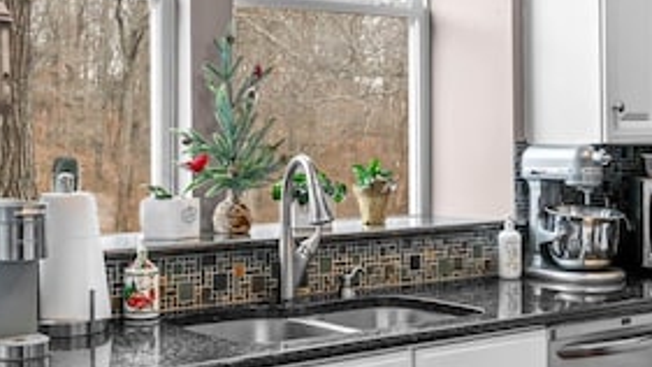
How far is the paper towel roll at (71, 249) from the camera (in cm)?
239.3
